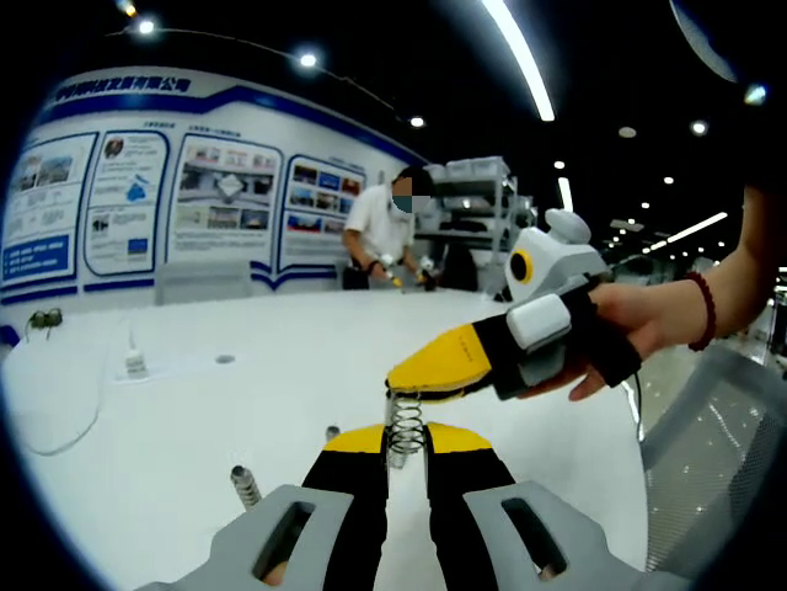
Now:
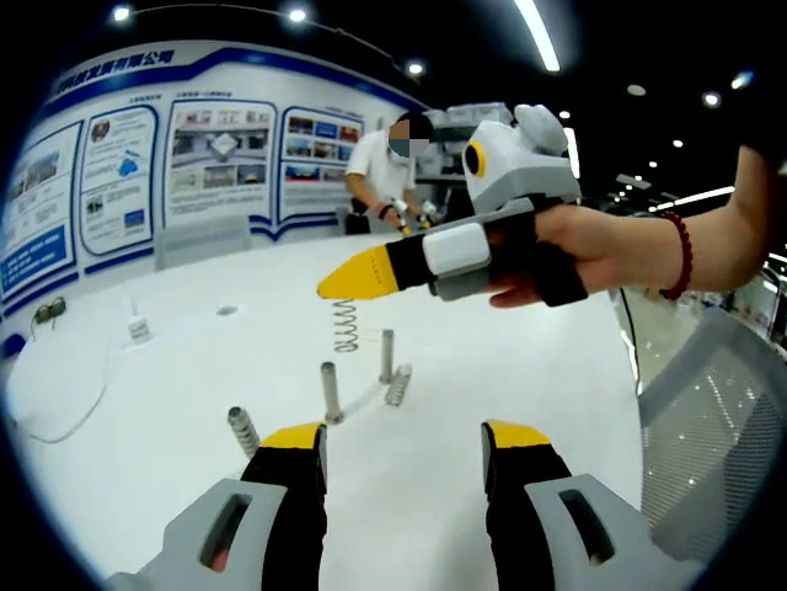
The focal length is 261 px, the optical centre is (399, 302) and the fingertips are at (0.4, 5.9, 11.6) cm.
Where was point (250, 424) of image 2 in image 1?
[253, 483]
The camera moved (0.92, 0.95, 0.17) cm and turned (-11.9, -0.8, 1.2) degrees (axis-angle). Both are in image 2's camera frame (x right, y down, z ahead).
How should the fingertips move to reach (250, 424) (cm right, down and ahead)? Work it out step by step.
Same point in image 1: (253, 483)
Lens distortion: too large to triangulate
Depth by eye ~ 13.5 cm
Right of the camera ~ -9.7 cm
Down from the camera ~ 7.9 cm
From the fingertips = (right, down, depth) - fingertips = (-9.7, 7.9, 13.5) - (0.4, 5.9, 11.6) = (-10.1, 2.0, 1.9) cm
Between the fingers? no
